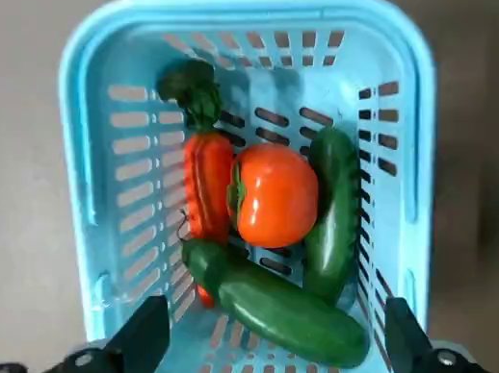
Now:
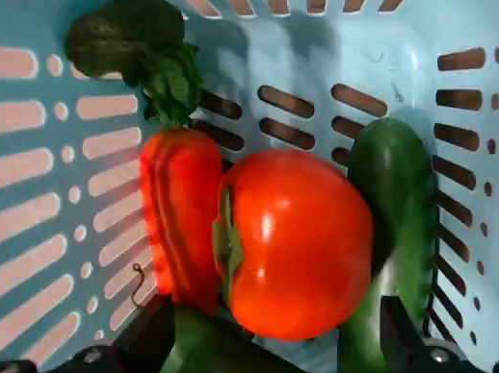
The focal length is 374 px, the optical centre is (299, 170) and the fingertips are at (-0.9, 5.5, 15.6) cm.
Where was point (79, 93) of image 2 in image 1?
[160, 109]
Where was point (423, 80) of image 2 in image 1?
[352, 104]
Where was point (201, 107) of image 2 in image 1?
[220, 120]
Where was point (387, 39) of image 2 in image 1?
[331, 81]
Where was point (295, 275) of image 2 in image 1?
[274, 208]
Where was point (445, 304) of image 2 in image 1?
[364, 236]
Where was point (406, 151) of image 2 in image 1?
[340, 145]
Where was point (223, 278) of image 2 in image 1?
[233, 217]
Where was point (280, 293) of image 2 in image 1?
[266, 220]
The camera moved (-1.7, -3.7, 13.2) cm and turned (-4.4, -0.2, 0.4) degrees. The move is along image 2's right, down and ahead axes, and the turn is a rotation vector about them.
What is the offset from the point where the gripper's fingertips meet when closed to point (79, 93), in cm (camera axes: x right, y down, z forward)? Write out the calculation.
In image 1: (160, 109)
Lens distortion: small
Without the rotation = (160, 109) rotated by (4.4, 0.2, -0.4) degrees = (159, 80)
Shift in x = 159 - 79 = 80 px
Pixels from centre = 159 - 299 = -140 px
Depth = (focal length · move right - pixels from centre · move ahead) / shift = (374 · (-1.7) - (-140) · 13.2) / 80 = (-635.8 - (-1848)) / 80 = 1212.2 / 80 = 15.2 cm
Right of the camera = (x - centre x) · depth / focal length = (79 - 299) · 15.2 / 374 = -8.9 cm
Down from the camera = (y - centre y) · depth / focal length = (93 - 170) · 15.2 / 374 = -3.1 cm
Offset = (right, down, depth) - fingertips = (-8.9, -3.1, 15.2) - (-0.9, 5.5, 15.6) = (-8.0, -8.6, -0.4) cm
Would closing now pinch that exact spot? no
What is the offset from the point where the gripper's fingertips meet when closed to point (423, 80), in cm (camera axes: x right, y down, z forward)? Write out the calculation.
In image 1: (352, 104)
Lens distortion: small
Without the rotation = (352, 104) rotated by (4.4, 0.2, -0.4) degrees = (354, 73)
Shift in x = 354 - 423 = -69 px
Pixels from centre = 354 - 299 = 55 px
Depth = (focal length · move right - pixels from centre · move ahead) / shift = (374 · (-1.7) - 55 · 13.2) / (-69) = (-635.8 - 726) / (-69) = -1361.8 / (-69) = 19.7 cm
Right of the camera = (x - centre x) · depth / focal length = (423 - 299) · 19.7 / 374 = 6.5 cm
Down from the camera = (y - centre y) · depth / focal length = (80 - 170) · 19.7 / 374 = -4.7 cm
Offset = (right, down, depth) - fingertips = (6.5, -4.7, 19.7) - (-0.9, 5.5, 15.6) = (7.4, -10.2, 4.1) cm
Would closing now pinch that exact spot? no
